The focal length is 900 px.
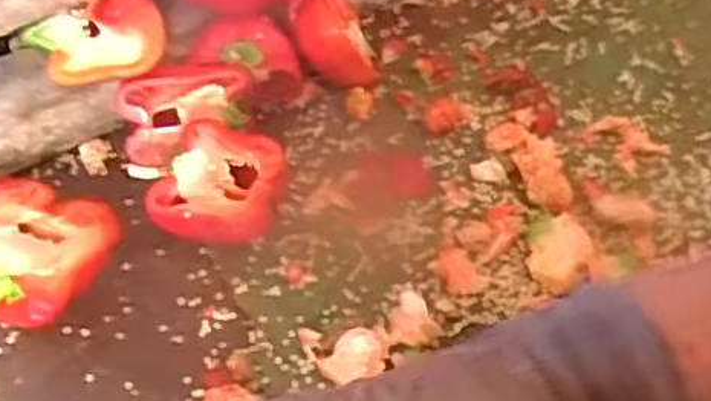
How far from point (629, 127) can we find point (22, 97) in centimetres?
41.5

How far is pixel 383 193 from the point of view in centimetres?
59.0

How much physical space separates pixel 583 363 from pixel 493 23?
0.434 metres

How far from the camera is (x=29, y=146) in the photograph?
59.0cm

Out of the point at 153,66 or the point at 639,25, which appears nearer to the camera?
the point at 153,66

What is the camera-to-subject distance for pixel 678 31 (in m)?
0.695

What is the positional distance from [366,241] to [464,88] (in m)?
0.153

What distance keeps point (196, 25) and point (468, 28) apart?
8.32 inches

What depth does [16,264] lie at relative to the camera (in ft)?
1.679

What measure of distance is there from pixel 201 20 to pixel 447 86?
0.600ft

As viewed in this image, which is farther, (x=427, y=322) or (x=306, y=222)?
(x=306, y=222)

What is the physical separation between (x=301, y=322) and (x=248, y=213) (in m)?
0.073

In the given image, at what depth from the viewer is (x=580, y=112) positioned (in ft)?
2.118

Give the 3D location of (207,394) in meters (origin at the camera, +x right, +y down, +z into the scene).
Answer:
(-0.083, 0.108, 0.506)

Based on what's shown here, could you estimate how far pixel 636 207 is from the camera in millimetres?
585

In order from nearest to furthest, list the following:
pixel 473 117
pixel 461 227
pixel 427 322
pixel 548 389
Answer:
pixel 548 389 → pixel 427 322 → pixel 461 227 → pixel 473 117

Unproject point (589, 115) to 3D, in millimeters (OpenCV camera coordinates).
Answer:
(165, -60, 644)

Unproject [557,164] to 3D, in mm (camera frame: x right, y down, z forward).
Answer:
(132, -24, 595)

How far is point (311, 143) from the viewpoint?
62.1 centimetres

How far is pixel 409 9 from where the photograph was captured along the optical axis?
0.717m

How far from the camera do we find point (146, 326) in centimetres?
54.1

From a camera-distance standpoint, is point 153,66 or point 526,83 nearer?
point 153,66

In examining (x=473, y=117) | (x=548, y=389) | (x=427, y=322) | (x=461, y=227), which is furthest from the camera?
(x=473, y=117)
